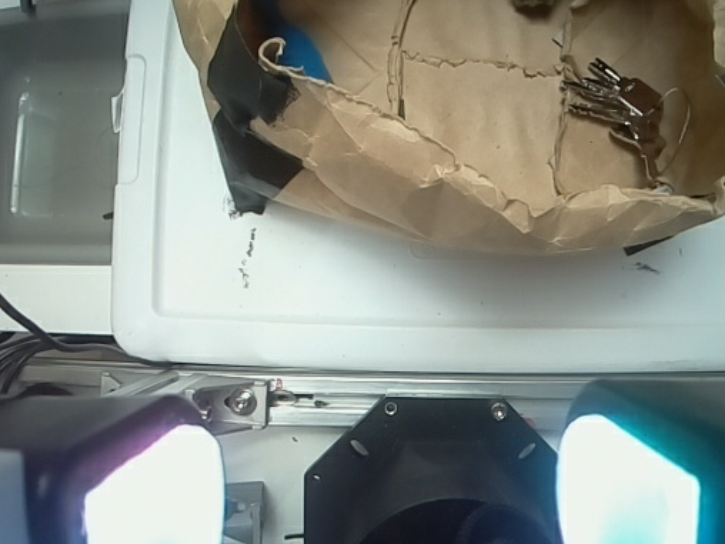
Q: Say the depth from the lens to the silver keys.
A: 27.1 centimeters
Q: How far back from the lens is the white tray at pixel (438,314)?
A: 27.9 centimeters
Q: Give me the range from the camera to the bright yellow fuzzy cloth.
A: No bright yellow fuzzy cloth in view, so I can't say.
